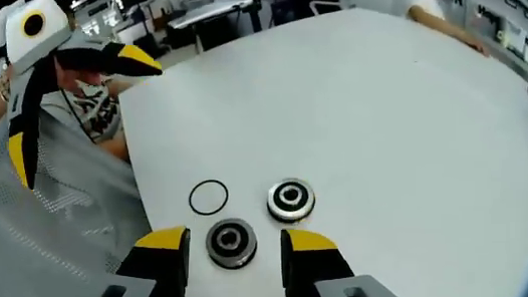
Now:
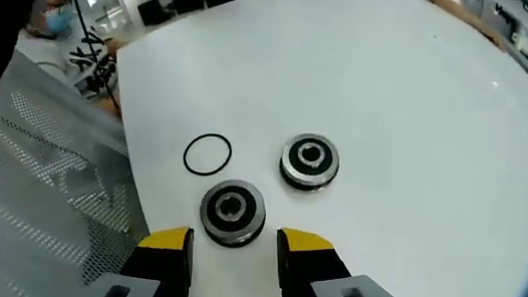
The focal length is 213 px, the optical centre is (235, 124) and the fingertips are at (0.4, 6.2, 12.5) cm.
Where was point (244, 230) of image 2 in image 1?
[240, 255]
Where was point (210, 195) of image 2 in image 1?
[212, 230]
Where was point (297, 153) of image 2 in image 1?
[279, 195]
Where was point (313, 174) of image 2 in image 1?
[293, 210]
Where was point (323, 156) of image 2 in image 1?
[301, 195]
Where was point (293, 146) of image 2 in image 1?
[276, 190]
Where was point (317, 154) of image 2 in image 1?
[296, 194]
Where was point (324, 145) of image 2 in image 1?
[302, 187]
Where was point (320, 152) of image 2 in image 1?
[298, 192]
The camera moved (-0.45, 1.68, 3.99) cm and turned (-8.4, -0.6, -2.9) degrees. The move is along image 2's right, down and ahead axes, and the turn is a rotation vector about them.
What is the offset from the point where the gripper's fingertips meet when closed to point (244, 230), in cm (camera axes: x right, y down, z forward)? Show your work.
In image 1: (240, 255)
Lens distortion: too large to triangulate
Depth by eye ≈ 11.5 cm
Right of the camera ≈ 0.5 cm
Down from the camera ≈ 6.3 cm
From the fingertips = (right, down, depth) - fingertips = (0.5, 6.3, 11.5) - (0.4, 6.2, 12.5) = (0.1, 0.1, -1.0) cm
Between the fingers? yes
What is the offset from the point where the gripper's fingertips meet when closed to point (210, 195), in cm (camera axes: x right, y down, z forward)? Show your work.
In image 1: (212, 230)
Lens distortion: small
Without the rotation = (212, 230) rotated by (8.4, 0.6, 2.9) degrees = (211, 192)
Disparity in y = 192 - 195 = -3 px, too small to triangulate
Depth by eye ≈ 13.5 cm
Right of the camera ≈ -1.7 cm
Down from the camera ≈ 4.7 cm
From the fingertips = (right, down, depth) - fingertips = (-1.7, 4.7, 13.5) - (0.4, 6.2, 12.5) = (-2.1, -1.5, 1.0) cm
Between the fingers? maybe
